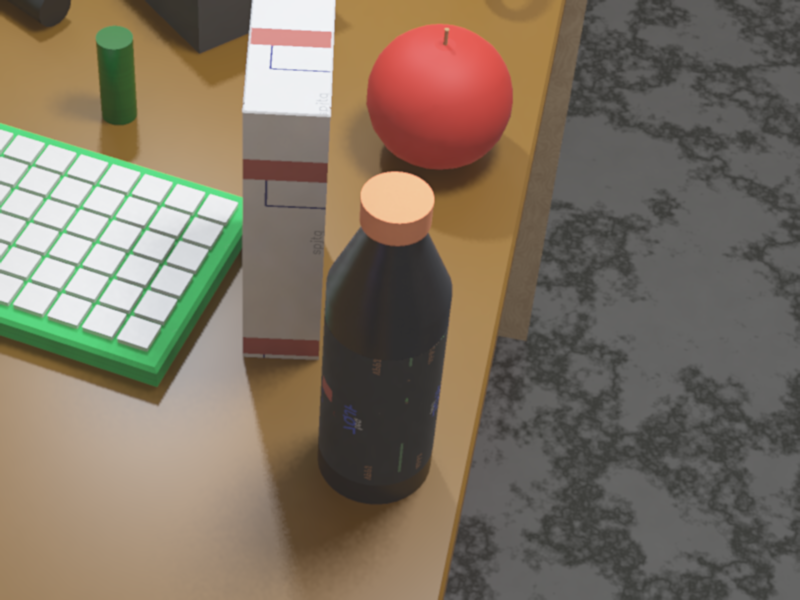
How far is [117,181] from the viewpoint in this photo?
0.940 m

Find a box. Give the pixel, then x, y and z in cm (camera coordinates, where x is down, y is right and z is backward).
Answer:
(285,175), at (-5.6, -5.2, -79.2)

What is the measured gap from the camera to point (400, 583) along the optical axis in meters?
0.800

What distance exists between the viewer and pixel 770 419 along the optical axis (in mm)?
1949

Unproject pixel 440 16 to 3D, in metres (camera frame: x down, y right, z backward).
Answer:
(-0.174, 0.025, -1.081)

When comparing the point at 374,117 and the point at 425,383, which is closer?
the point at 425,383

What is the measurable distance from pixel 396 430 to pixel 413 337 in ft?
0.204

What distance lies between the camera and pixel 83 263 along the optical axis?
2.960 feet

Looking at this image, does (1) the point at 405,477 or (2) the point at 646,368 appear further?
(2) the point at 646,368

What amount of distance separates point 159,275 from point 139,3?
245mm

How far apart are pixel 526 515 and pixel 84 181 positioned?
989 millimetres

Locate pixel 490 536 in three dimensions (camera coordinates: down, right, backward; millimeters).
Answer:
(244, 93, -1818)

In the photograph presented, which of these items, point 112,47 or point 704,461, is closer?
point 112,47

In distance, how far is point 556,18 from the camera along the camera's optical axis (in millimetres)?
1087

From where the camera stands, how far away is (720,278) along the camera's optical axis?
2.091 m

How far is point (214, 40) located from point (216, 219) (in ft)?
0.528

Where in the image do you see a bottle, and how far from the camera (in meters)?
(384,346), 0.746 meters

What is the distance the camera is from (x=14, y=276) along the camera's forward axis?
2.928 feet

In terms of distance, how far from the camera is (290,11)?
0.813m
